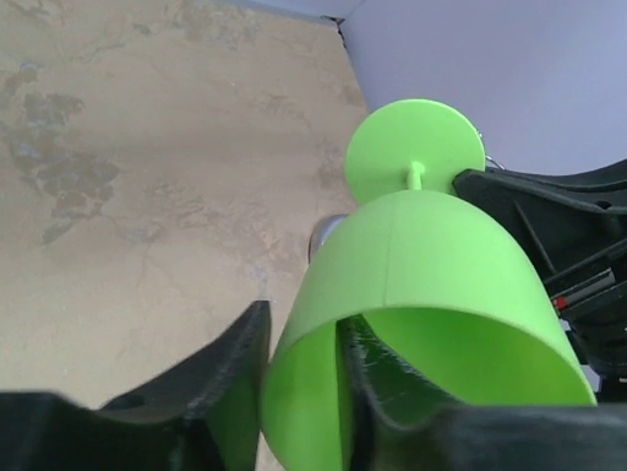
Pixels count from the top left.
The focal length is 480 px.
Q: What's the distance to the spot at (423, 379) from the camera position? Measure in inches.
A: 3.3
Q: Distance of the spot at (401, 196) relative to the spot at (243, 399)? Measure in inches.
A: 3.5
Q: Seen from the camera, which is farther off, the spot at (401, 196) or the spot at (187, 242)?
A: spot at (187, 242)
